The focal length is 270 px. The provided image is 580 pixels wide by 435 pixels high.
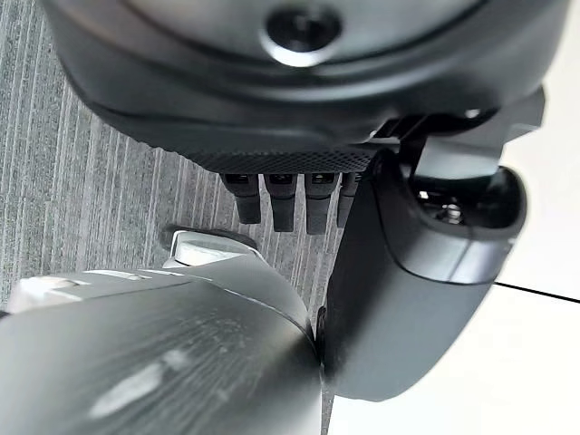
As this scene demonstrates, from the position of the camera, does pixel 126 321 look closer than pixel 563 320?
Yes

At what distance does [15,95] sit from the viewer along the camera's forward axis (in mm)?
443

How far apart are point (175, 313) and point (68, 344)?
0.086 feet

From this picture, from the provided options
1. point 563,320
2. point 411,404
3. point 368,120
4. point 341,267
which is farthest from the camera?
point 411,404

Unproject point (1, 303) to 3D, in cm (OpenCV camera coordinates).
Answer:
(-52.4, 12.9, 46.8)

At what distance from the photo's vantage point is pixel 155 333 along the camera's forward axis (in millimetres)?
76

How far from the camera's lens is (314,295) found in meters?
0.63

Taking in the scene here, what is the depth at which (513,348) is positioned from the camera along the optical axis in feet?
1.00

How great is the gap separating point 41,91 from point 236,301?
1.961ft

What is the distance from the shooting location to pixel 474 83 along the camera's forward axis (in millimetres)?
47

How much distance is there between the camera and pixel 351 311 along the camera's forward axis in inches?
3.21

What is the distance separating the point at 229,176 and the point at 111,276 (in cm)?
6.2

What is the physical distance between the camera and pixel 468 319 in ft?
0.23

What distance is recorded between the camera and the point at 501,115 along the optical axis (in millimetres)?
54

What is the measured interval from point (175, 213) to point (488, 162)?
21.63 inches

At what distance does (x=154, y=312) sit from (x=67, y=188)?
54.7cm

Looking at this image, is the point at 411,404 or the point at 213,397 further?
the point at 411,404

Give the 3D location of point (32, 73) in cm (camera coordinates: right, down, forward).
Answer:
(-44.8, -25.7, 44.6)

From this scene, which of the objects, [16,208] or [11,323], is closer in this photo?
[11,323]

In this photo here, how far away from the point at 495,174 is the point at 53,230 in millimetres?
638

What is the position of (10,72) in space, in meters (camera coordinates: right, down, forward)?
(-0.480, -0.258, 0.437)

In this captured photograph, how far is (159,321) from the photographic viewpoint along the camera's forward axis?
0.08m

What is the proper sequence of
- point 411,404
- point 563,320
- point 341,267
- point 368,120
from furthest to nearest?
point 411,404, point 563,320, point 341,267, point 368,120
